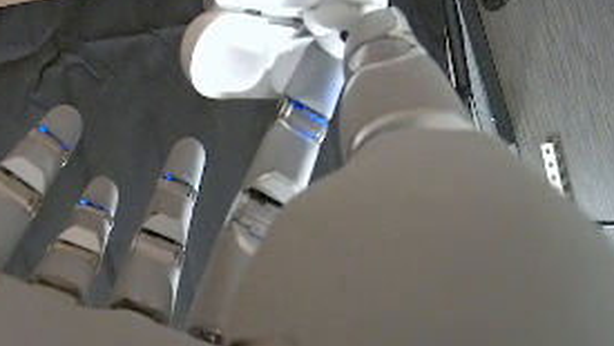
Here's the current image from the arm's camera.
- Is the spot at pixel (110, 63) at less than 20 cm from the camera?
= No.
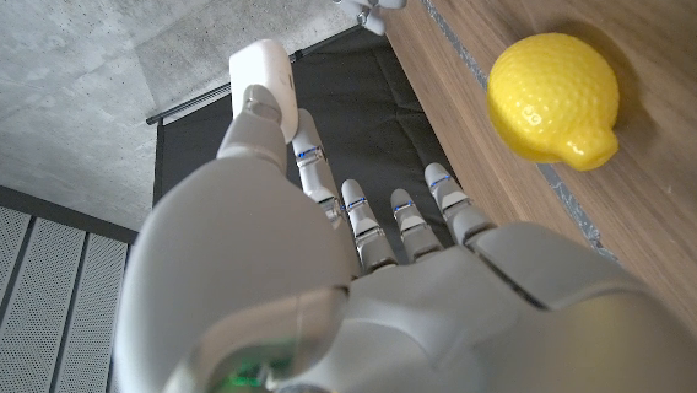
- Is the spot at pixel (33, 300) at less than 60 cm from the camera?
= No.
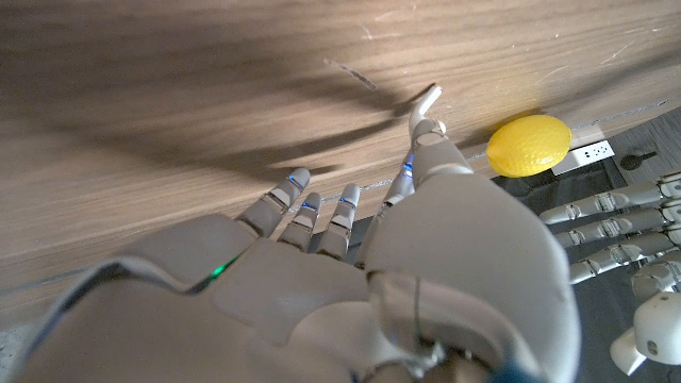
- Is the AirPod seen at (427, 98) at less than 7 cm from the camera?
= No.
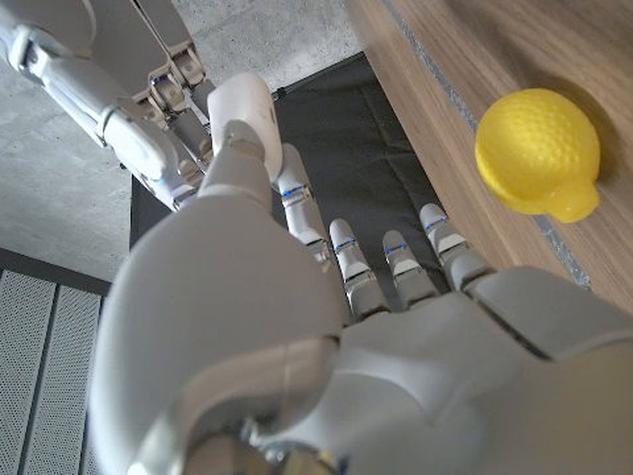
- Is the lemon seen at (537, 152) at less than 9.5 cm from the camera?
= No.
